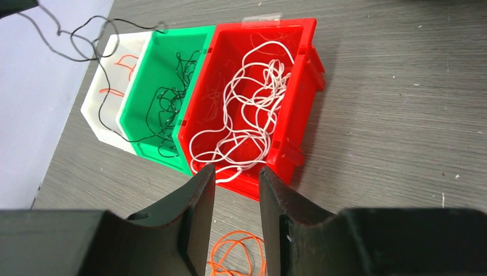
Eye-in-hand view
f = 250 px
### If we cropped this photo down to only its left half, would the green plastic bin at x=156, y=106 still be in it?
yes

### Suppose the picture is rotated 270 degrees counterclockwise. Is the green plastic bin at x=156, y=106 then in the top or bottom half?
top

